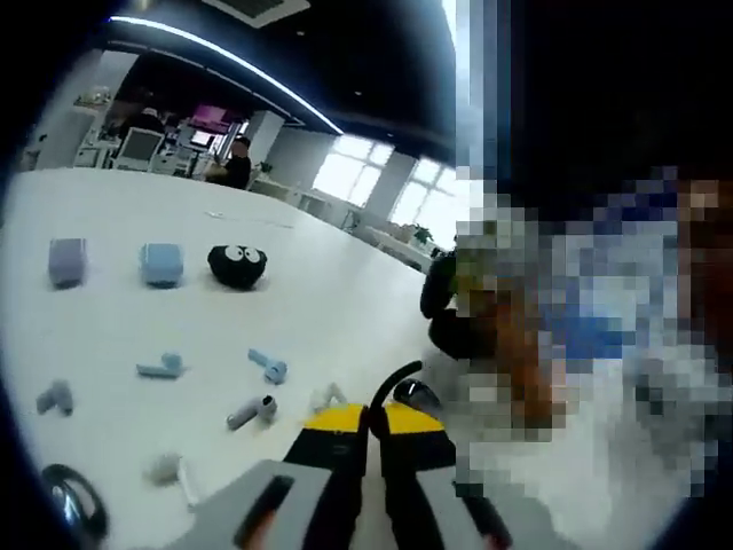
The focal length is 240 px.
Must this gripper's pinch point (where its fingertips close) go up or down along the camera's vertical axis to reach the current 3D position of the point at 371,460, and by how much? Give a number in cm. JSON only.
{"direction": "down", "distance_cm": 5.9}

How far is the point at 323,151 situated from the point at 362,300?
577.6 centimetres

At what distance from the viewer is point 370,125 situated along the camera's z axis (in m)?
3.856

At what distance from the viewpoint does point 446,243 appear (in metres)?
4.500

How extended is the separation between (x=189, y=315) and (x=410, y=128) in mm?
4365

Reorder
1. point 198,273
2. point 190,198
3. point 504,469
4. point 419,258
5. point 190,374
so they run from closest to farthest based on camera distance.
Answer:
point 190,374, point 504,469, point 198,273, point 190,198, point 419,258

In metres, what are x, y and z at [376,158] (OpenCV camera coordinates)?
(0.081, -2.865, 4.691)

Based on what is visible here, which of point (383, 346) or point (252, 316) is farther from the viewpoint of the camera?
point (383, 346)

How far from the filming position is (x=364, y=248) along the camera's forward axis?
94.9 cm

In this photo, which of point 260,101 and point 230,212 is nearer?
point 230,212

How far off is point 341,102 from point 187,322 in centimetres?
449.2

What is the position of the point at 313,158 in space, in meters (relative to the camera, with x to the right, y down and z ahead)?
(-1.420, -3.171, 5.063)

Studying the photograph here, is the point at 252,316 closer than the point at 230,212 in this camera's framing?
Yes

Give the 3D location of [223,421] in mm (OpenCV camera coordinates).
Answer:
(-85, 75, 105)

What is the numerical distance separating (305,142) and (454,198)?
3.863 metres

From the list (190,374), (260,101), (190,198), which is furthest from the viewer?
(260,101)

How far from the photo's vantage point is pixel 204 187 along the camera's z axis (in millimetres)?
701

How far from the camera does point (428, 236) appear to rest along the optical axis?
127.00 inches

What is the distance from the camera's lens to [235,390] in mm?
130

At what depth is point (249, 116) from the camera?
4.501 meters

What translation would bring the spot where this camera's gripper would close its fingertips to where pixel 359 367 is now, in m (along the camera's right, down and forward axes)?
(-0.010, 0.022, 0.099)

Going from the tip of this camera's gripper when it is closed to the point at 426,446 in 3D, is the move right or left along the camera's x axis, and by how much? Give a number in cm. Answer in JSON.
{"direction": "right", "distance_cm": 2.2}

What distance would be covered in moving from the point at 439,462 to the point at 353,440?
0.108 feet

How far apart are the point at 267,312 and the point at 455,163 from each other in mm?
4885

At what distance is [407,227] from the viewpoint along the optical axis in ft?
9.192

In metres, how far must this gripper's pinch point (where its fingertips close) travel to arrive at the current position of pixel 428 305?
0.077

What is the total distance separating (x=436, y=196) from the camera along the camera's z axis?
443.9 centimetres
